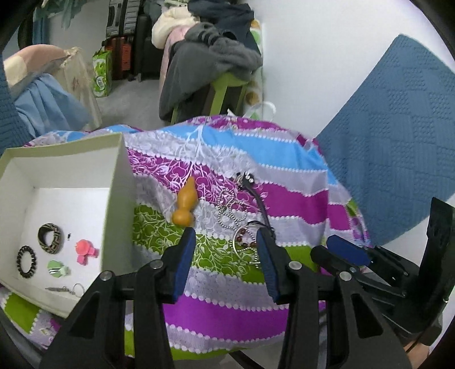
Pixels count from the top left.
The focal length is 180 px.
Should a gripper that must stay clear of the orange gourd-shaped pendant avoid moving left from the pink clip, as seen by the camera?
No
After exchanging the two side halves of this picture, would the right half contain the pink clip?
Yes
